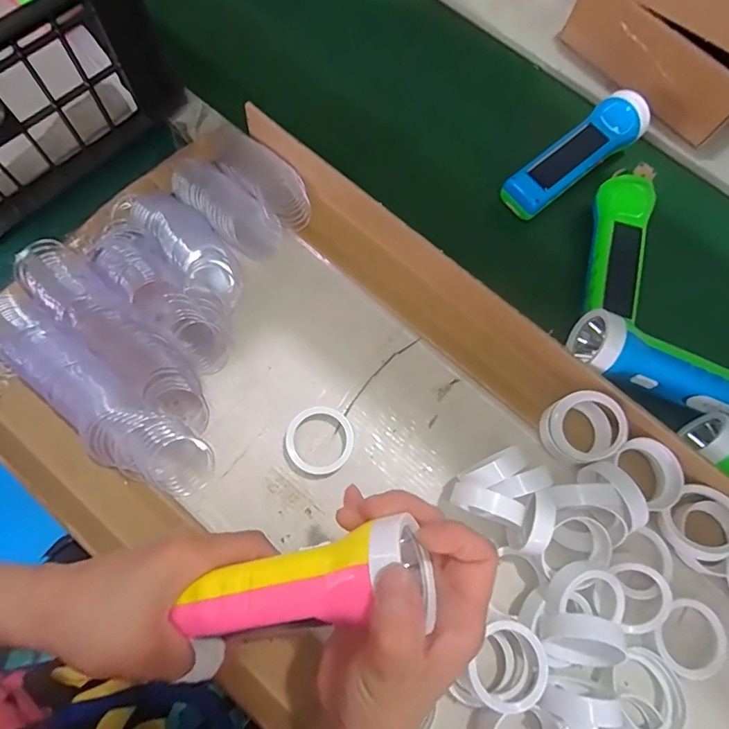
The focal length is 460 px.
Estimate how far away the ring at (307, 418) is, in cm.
37.3
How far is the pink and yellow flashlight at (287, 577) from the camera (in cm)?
23.0
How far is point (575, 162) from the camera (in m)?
0.45
